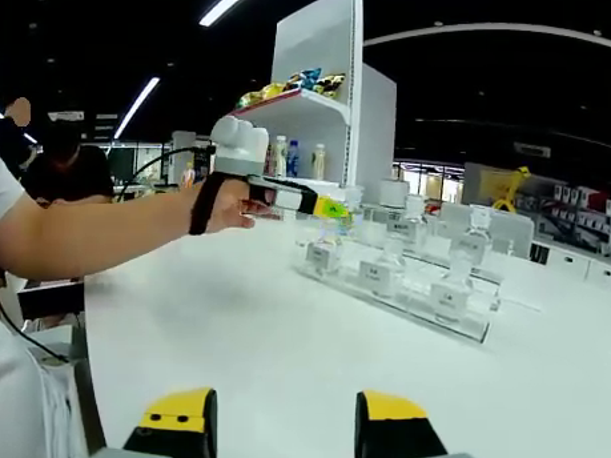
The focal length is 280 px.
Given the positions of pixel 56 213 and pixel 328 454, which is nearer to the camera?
pixel 328 454

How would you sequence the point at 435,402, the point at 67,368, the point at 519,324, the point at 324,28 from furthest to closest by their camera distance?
the point at 324,28 > the point at 519,324 > the point at 67,368 > the point at 435,402

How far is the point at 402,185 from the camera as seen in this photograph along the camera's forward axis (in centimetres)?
273.1

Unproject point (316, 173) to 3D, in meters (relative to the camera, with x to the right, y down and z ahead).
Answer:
(0.051, -0.259, 1.299)

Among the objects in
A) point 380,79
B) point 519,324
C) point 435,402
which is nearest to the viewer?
point 435,402

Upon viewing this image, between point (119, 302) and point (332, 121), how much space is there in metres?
1.211

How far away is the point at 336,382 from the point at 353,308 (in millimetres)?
157

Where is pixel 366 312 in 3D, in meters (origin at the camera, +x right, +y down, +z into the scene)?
(0.080, 0.106, 0.344)

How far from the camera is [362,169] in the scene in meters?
3.181

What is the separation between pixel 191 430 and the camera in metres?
0.065

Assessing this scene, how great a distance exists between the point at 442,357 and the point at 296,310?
0.181m

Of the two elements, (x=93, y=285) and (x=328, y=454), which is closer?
(x=328, y=454)

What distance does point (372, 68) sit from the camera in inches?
123.17

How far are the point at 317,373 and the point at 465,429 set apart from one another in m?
0.133

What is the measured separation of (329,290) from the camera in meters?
0.408

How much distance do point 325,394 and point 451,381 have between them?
0.121 meters

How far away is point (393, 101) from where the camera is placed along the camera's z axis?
3479 mm

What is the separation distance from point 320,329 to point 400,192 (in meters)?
2.660

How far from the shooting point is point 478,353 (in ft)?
0.812

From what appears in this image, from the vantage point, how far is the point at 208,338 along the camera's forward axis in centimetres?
24.7

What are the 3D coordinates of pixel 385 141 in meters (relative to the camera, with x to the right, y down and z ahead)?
(1.034, -1.141, 3.422)

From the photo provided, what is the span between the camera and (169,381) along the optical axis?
17.6cm

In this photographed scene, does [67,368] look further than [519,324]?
No
